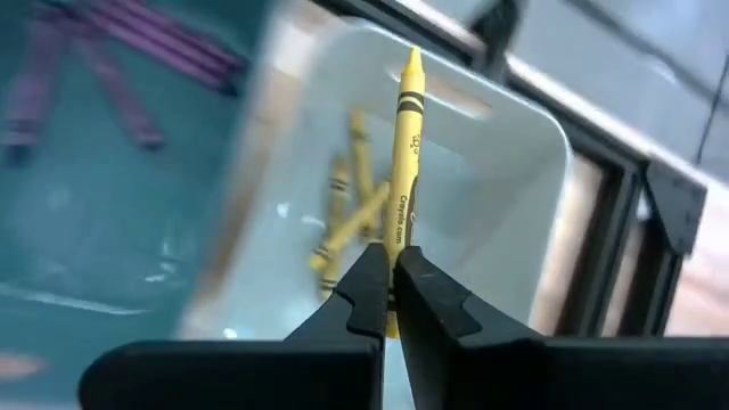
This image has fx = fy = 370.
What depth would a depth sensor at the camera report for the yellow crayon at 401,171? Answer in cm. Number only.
10.9

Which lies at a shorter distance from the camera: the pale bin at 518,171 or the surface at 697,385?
surface at 697,385

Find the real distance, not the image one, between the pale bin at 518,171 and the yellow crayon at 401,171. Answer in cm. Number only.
12.5

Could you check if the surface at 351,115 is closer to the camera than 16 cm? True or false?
false

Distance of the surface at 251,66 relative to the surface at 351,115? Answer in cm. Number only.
6.7

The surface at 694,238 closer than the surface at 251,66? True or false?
false

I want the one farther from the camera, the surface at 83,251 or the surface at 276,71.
surface at 276,71

